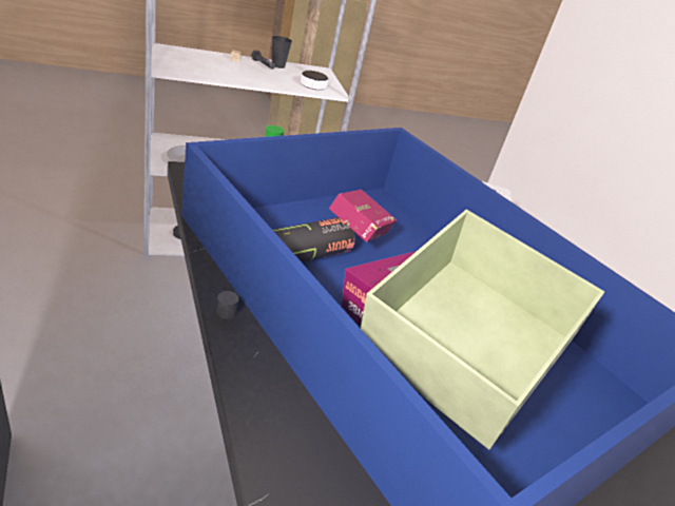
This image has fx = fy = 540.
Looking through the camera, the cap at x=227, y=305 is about 64.3cm away.
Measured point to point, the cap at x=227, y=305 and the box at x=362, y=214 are 23.6cm apart.
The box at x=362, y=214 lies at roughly 76.5cm from the camera.
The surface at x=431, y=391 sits 50.1cm from the camera.
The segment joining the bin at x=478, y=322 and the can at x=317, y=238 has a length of 26.6cm.
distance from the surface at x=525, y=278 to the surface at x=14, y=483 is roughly 113.1cm
